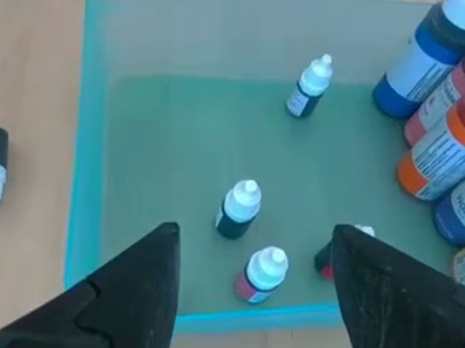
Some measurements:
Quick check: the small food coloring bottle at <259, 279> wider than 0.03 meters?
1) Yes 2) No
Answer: 2
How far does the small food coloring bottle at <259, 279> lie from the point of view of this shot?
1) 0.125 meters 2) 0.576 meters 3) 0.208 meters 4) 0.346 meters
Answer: 3
